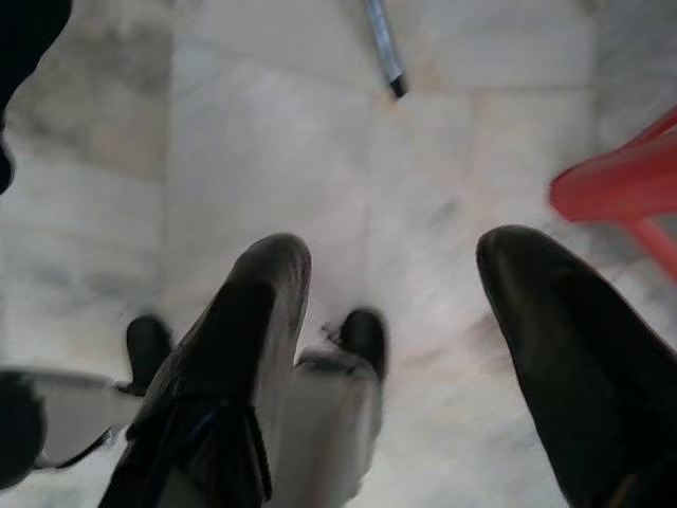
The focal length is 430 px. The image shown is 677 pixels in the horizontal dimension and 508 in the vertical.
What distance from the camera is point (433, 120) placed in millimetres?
631

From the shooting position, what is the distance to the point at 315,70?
646mm

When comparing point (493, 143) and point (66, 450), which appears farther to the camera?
point (493, 143)

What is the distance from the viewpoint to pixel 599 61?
2.007ft

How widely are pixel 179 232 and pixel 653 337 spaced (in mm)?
670

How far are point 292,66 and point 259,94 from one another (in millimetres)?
66

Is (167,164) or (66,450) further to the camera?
(167,164)

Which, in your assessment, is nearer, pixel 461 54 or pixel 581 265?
pixel 581 265

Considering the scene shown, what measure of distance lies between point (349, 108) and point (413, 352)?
0.377 meters

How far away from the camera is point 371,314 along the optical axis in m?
0.633

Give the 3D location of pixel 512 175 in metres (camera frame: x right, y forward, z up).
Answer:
(0.251, 0.622, 0.103)

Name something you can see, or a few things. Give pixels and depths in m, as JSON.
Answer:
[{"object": "floor", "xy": [316, 126], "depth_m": 0.647}]

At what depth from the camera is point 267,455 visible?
68 mm

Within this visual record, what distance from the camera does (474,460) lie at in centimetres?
62.2

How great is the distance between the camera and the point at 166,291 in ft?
2.187

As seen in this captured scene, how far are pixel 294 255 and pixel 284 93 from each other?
0.617 metres

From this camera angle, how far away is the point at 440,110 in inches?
24.79

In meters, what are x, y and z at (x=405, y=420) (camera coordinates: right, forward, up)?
(0.097, 0.632, -0.259)
